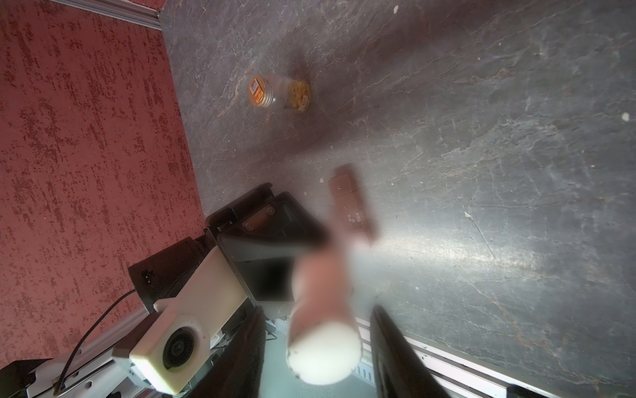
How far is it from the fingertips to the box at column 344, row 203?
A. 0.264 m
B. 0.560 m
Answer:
A
